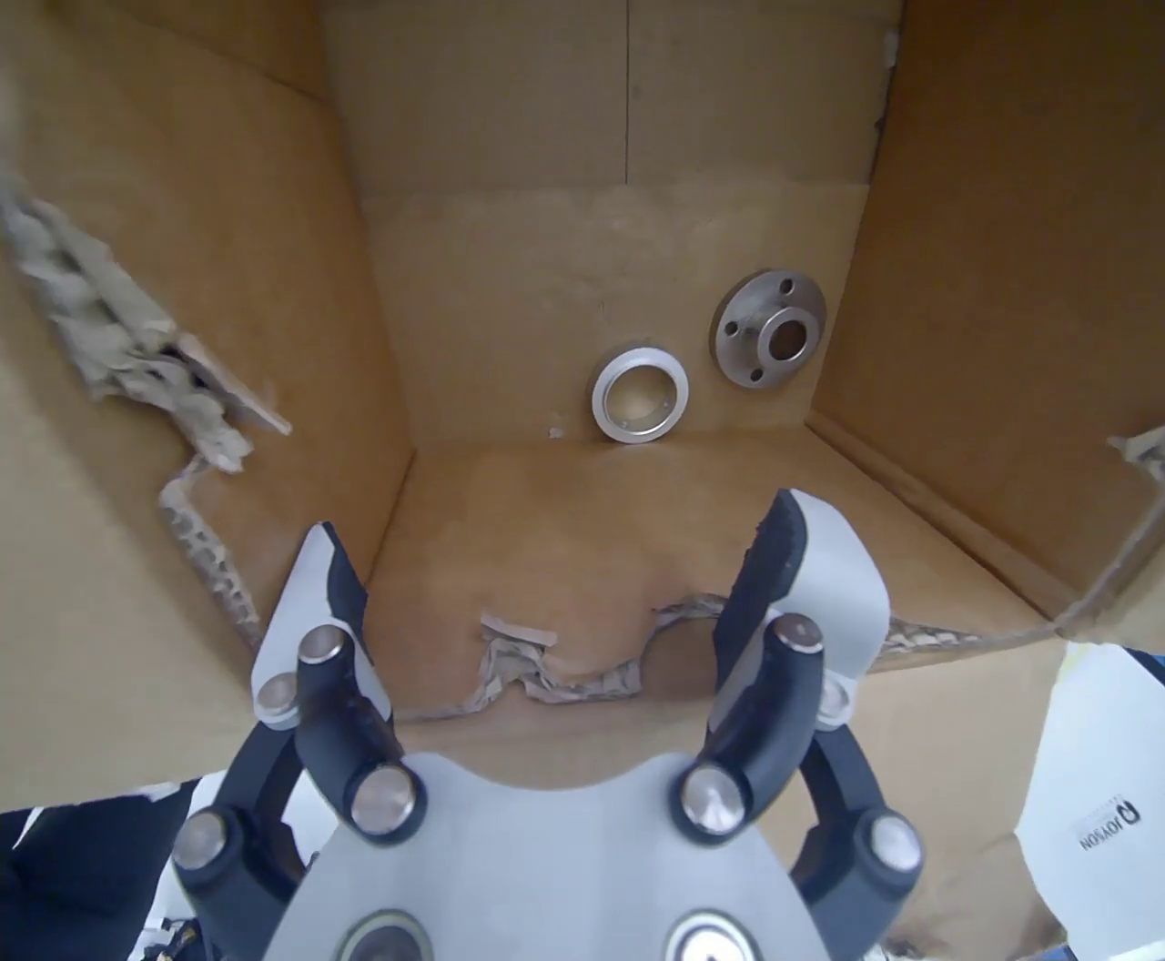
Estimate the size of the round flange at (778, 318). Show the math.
Physical size ≈ 5.9 cm
Edges: (724, 373), (815, 282)
Size in the image = √((815 − 724)² + (373 − 282)²) = 129 px
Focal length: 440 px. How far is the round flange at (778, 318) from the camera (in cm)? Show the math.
Distance = focal length × physical size / size in the image = 440 × 5.9 / 129 = 20.1 cm
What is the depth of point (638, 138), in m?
0.168
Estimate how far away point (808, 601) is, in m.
0.077
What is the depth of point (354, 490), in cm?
14.5
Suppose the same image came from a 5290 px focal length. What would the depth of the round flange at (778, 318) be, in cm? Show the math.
Distance = focal length × physical size / size in the image = 5290 × 5.9 / 129 = 241.9 cm
